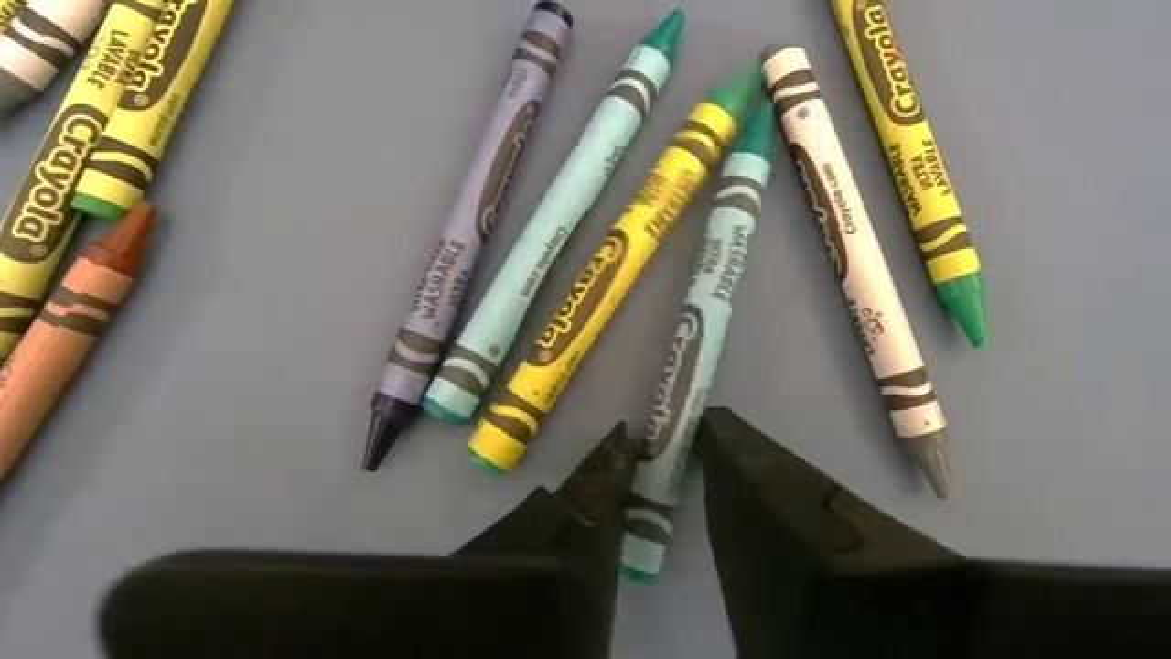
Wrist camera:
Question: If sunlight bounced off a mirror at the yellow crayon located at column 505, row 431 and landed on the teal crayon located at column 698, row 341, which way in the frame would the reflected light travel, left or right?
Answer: Right.

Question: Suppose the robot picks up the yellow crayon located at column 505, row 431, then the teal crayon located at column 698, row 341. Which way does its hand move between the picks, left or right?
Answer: Right.

